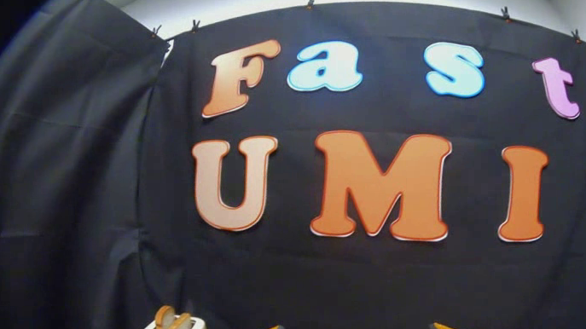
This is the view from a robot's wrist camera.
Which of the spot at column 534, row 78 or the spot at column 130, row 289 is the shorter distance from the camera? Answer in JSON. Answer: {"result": "spot at column 534, row 78"}
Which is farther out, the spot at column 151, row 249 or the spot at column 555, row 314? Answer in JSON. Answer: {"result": "spot at column 151, row 249"}
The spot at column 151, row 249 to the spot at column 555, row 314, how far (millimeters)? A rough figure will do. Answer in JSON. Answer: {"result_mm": 1439}
